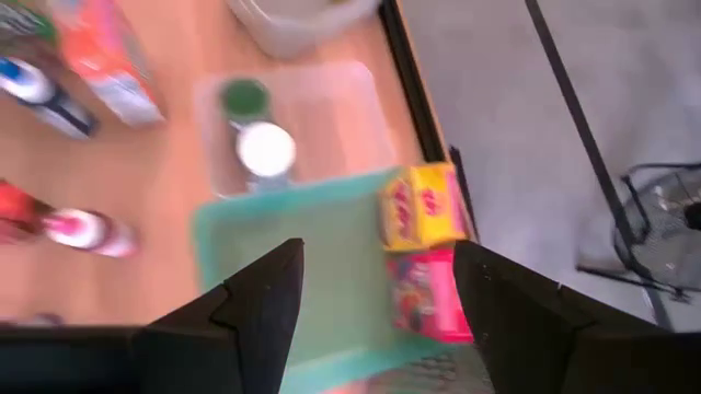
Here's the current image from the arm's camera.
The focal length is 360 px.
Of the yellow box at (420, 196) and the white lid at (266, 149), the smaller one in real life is the white lid.
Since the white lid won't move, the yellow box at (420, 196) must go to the left in the image to meet it.
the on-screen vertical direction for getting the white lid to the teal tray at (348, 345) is down
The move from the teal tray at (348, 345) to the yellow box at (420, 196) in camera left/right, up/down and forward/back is 6 centimeters right, 16 centimeters up and 8 centimeters back.
